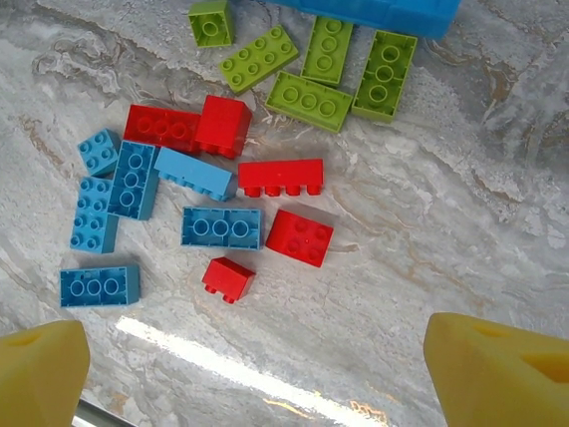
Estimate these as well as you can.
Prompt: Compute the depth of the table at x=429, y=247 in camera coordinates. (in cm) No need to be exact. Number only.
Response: 29

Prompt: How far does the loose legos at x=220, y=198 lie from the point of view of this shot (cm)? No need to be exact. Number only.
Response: 30

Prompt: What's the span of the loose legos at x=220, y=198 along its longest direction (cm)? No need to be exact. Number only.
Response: 7

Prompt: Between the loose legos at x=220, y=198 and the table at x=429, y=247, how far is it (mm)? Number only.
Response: 163

